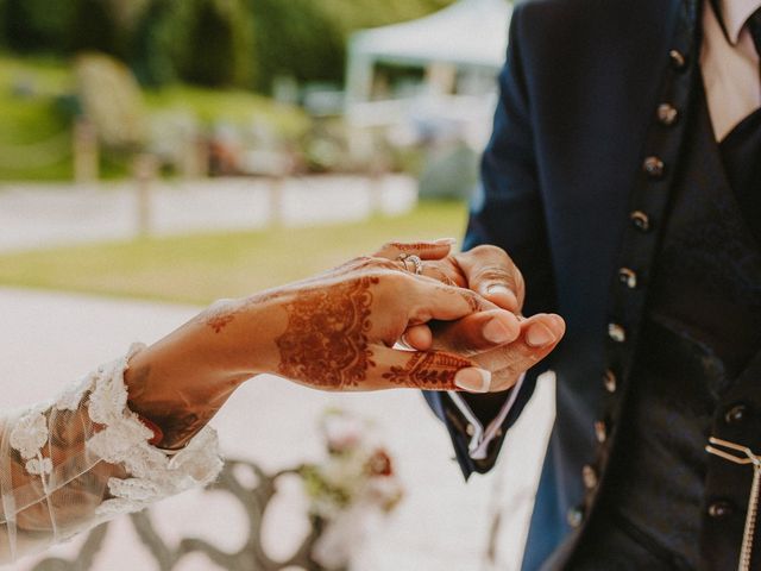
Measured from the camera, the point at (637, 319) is 84.4 cm away.
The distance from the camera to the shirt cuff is 83.7 cm.
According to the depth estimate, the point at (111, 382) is 68.8 cm from the camera.
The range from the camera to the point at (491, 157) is 94.8 cm.
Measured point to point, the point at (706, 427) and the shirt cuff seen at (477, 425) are 15.0 cm apart.
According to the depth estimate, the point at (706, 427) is 81.1 cm from the camera.
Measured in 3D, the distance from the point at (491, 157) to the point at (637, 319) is 18.3 cm.
